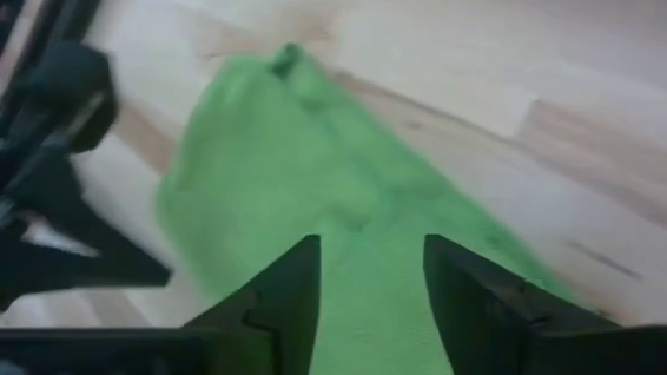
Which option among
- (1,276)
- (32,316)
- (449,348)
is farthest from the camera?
(32,316)

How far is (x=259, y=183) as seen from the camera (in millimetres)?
256

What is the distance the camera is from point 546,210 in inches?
6.77

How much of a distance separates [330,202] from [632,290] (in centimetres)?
14.7

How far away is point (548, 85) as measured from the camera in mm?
179

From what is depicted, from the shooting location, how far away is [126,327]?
1.026 feet

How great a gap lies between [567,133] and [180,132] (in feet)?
0.86

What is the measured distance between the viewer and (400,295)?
0.20m

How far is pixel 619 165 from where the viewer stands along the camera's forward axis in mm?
161

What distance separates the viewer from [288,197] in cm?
24.3

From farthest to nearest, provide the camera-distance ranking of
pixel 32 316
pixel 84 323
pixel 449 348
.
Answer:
pixel 32 316 → pixel 84 323 → pixel 449 348

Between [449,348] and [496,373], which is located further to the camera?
[449,348]

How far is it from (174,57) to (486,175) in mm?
270

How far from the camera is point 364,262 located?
0.693ft

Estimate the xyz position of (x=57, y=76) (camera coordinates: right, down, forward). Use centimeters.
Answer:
(-13.3, -5.4, 18.2)

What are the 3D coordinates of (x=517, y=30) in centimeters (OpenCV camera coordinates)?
(9.2, -7.9, 18.9)

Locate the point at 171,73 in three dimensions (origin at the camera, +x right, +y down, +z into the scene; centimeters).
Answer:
(-13.6, -9.6, 32.1)

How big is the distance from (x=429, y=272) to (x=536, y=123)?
0.12 metres

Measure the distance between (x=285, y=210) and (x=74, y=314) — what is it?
0.786ft

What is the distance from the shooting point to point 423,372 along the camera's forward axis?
188 millimetres

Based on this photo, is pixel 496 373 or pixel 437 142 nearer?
pixel 496 373

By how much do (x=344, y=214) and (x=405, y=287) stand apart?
2.08 inches

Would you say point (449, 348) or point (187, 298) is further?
point (187, 298)
